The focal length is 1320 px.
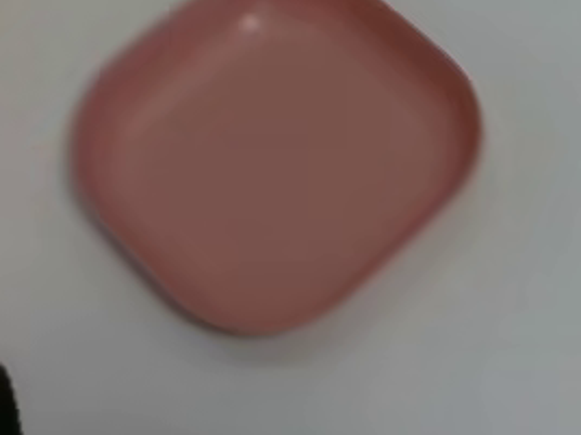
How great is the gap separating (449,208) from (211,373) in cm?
10.4

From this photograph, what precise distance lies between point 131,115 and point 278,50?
0.063 meters

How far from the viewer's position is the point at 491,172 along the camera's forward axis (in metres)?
0.490

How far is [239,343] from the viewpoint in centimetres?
46.9

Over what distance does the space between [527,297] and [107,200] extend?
15.7 cm

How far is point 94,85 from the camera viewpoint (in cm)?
50.7

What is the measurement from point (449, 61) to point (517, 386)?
0.417 ft

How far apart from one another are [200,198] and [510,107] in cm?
12.3

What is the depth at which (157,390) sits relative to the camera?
1.522ft

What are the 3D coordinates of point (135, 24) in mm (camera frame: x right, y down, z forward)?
(-63, -78, 537)

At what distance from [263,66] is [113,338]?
0.122 meters

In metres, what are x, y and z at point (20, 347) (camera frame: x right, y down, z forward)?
(-0.094, 0.045, 0.477)

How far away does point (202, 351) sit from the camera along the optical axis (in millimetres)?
469

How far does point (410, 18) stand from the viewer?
52.5cm

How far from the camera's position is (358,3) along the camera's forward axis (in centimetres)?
52.1

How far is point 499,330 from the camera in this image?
0.461 metres

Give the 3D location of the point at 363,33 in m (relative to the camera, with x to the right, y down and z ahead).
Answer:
(0.029, -0.073, 0.521)

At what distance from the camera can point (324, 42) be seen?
0.522 m
